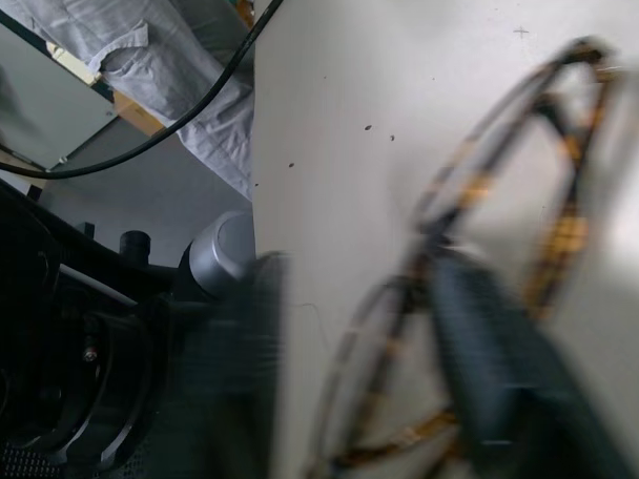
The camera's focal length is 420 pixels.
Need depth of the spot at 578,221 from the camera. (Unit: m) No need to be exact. 0.11
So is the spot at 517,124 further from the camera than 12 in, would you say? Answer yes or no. No
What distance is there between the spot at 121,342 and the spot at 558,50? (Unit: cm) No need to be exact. 24
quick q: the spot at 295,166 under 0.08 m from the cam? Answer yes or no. No
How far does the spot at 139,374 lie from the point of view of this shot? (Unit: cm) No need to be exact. 23
